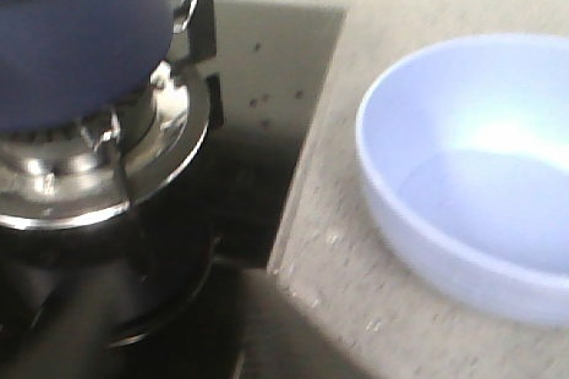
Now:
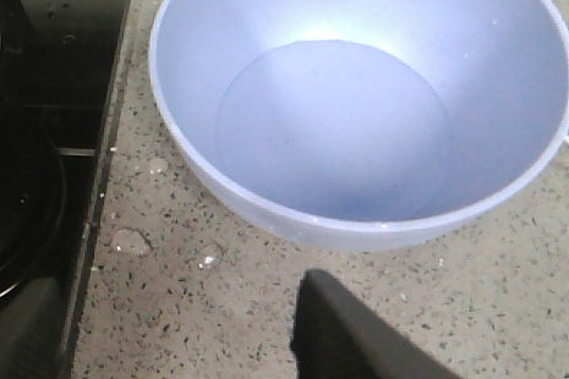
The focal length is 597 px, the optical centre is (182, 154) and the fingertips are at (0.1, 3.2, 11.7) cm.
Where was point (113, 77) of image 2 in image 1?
[300, 156]
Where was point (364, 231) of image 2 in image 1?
[550, 286]
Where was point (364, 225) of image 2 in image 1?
[549, 279]
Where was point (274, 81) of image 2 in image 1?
[450, 178]
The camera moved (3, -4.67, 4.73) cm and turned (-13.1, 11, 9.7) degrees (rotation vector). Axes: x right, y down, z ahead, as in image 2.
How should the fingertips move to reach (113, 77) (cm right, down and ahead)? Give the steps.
Same point in image 1: (300, 156)
Lens distortion: small
Without the rotation = (300, 156) rotated by (13.1, -11, -9.7) degrees = (173, 8)
Parallax in y = 8 - 77 = -69 px
Pixels from centre = 8 - 154 = -146 px
Depth = (focal length * move down - pixels from centre * move ahead) / parallax = (597 * (-4.67) - (-146) * 4.73) / (-69) = (-2787.99 - (-690.58)) / (-69) = -2097.41 / (-69) = 30.4 cm
Right of the camera = (x - centre x) * depth / focal length = (113 - 182) * 30.4 / 597 = -3.5 cm
Down from the camera = (y - centre y) * depth / focal length = (77 - 154) * 30.4 / 597 = -3.9 cm
From the fingertips = (right, down, depth) - fingertips = (-3.5, -3.9, 30.4) - (0.1, 3.2, 11.7) = (-3.6, -7.1, 18.7) cm
Between the fingers? no
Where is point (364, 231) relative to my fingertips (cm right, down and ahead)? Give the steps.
Same point in image 1: (550, 286)
Lens distortion: small
Without the rotation = (550, 286) rotated by (13.1, -11, -9.7) degrees = (408, 94)
Parallax in y = 94 - 231 = -137 px
Pixels from centre = 94 - 154 = -60 px
Depth = (focal length * move down - pixels from centre * move ahead) / parallax = (597 * (-4.67) - (-60) * 4.73) / (-137) = (-2787.99 - (-283.8)) / (-137) = -2504.19 / (-137) = 18.3 cm
Right of the camera = (x - centre x) * depth / focal length = (364 - 182) * 18.3 / 597 = 5.6 cm
Down from the camera = (y - centre y) * depth / focal length = (231 - 154) * 18.3 / 597 = 2.4 cm
From the fingertips = (right, down, depth) - fingertips = (5.6, 2.4, 18.3) - (0.1, 3.2, 11.7) = (5.5, -0.8, 6.6) cm
Between the fingers? no
